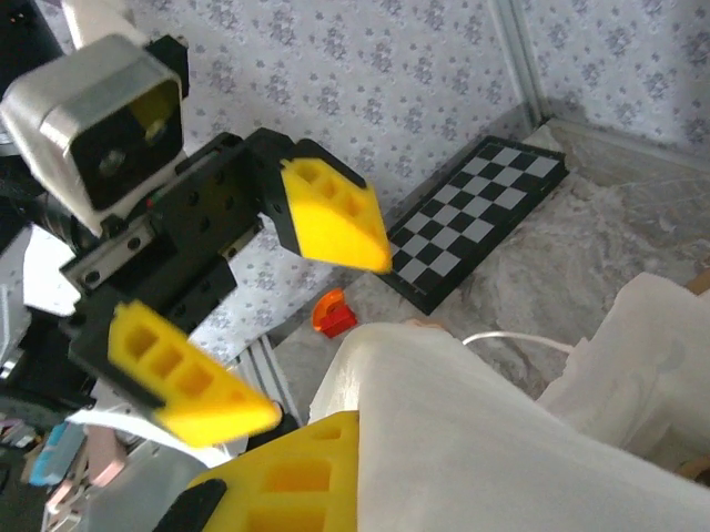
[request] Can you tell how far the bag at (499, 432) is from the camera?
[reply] Approximately 7.0 cm.
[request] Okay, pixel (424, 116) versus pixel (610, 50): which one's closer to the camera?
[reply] Should be pixel (610, 50).
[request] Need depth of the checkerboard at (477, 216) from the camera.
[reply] 73.8 cm or so.
